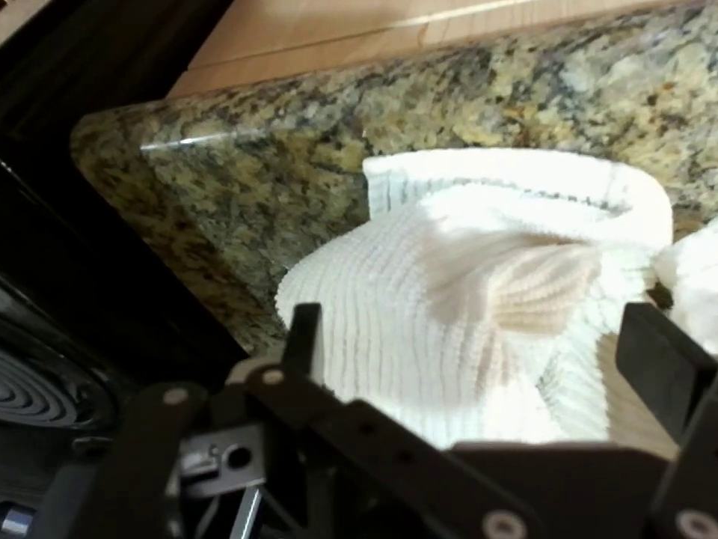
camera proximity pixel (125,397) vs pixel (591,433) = Pixel (591,433).
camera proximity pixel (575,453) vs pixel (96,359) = Pixel (575,453).
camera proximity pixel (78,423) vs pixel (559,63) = Pixel (559,63).
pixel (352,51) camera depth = 30.9 centimeters.
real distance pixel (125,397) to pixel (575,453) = 33.5 centimeters.
